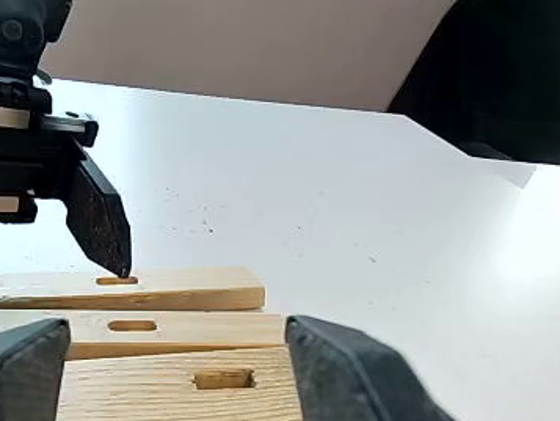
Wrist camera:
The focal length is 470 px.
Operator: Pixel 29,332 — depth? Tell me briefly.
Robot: Somewhere near 0.082 meters.
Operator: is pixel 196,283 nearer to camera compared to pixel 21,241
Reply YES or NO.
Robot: YES
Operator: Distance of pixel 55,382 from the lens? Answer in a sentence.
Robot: Its depth is about 0.085 meters.
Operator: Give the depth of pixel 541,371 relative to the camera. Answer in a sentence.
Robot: The camera is 0.324 meters from pixel 541,371.
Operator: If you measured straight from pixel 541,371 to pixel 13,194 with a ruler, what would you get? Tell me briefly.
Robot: Estimated: 0.332 meters.
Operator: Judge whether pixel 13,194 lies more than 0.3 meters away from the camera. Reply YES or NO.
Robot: NO
